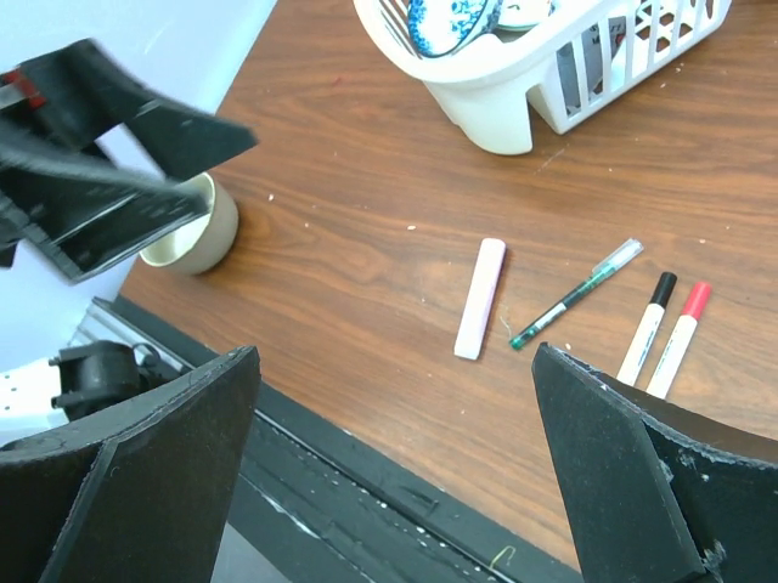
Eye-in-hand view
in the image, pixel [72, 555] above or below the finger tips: below
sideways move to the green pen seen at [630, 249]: right 20.2 centimeters
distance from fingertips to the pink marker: 30.9 centimeters
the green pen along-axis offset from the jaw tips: 21.5 centimeters
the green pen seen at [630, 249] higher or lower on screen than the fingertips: higher
